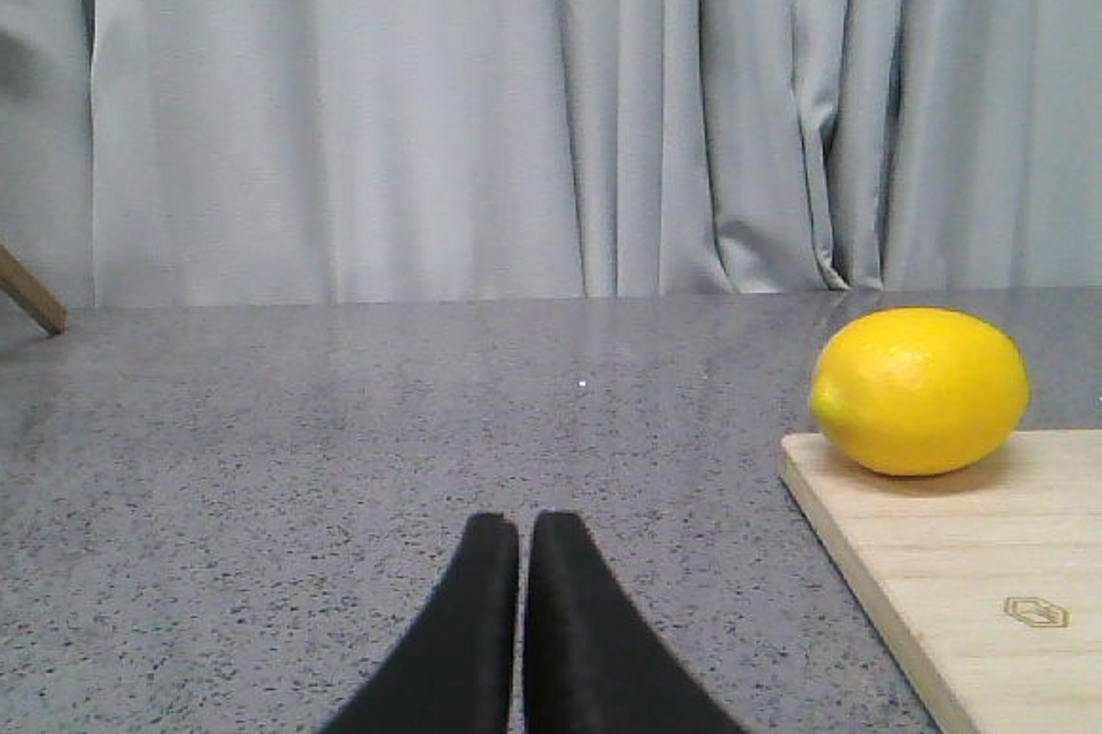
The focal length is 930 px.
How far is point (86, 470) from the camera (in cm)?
44.1
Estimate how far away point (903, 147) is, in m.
0.711
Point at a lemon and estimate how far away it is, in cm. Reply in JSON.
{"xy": [920, 390], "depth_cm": 34.3}
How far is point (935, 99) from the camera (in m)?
0.696
